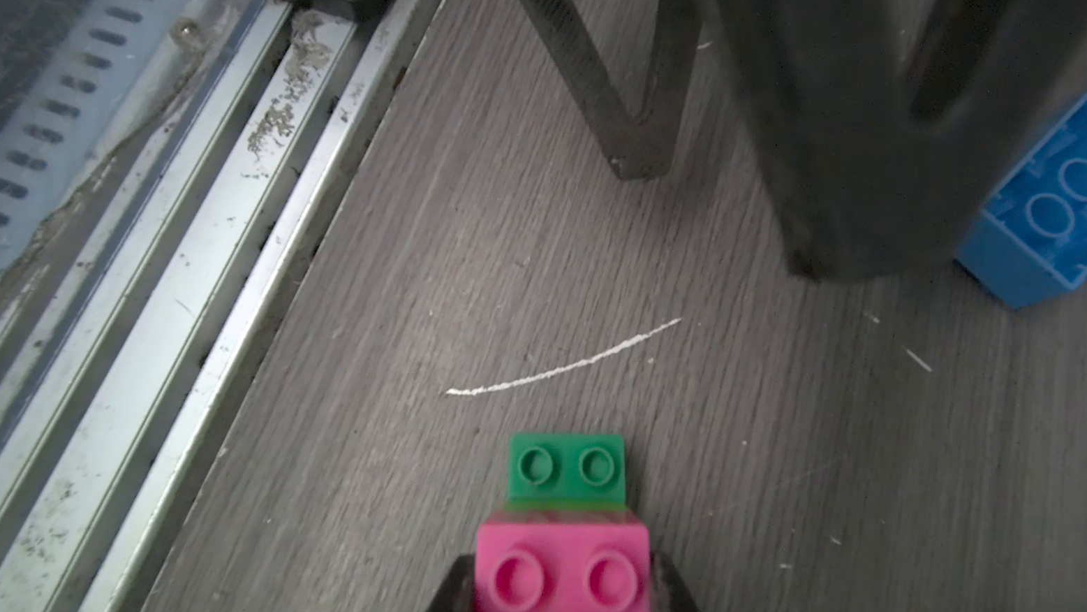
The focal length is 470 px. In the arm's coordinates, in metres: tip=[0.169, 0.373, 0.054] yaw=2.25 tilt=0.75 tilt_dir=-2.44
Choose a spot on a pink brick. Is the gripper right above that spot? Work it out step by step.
Pink brick: pixel (561, 611)
Going straight down, the gripper lands at: (573, 577)
Gap right in the picture ≈ -0.002 m
Gap up in the picture ≈ -0.002 m
Picture right, in the arm's axes = (cos(yaw), sin(yaw)) = (cos(2.25), sin(2.25)) = (-0.628, 0.778)
Picture up, in the arm's axes = (-sin(yaw), cos(yaw)) = (-0.778, -0.628)
Move = gap right · picture right + gap up · picture up = -0.002 · (-0.628, 0.778) + (-0.002) · (-0.778, -0.628) = (0.003, 0.000) m
Goal = tip + move = (0.169, 0.373) + (0.003, 0.000) = (0.172, 0.373) m
Distance to move = √(0.003² + 0.000²) = 0.003 m
Lined up (within 0.02 m)? 0.003 < 0.02, so yes
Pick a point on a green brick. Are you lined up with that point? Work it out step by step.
Green brick: pixel (568, 468)
Going straight down, the gripper lands at: (573, 577)
Gap right in the picture ≈ -0.002 m
Gap up in the picture ≈ 0.020 m
Picture right, in the arm's axes = (cos(yaw), sin(yaw)) = (cos(2.25), sin(2.25)) = (-0.628, 0.778)
Picture up, in the arm's axes = (-sin(yaw), cos(yaw)) = (-0.778, -0.628)
Move = gap right · picture right + gap up · picture up = -0.002 · (-0.628, 0.778) + 0.020 · (-0.778, -0.628) = (-0.014, -0.014) m
Goal = tip + move = (0.169, 0.373) + (-0.014, -0.014) = (0.155, 0.359) m
Distance to move = √((-0.014)² + (-0.014)²) = 0.01980 m
Lined up (within 0.02 m)? 0.01980 < 0.02, so yes
